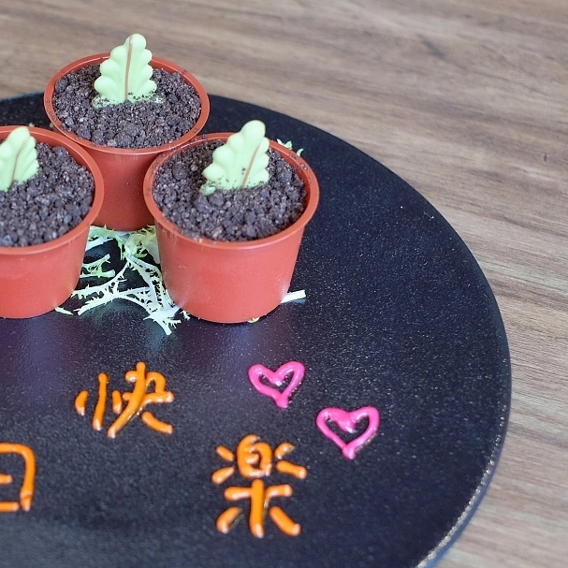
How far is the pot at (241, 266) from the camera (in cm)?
58.2
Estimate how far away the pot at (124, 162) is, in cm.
61.8
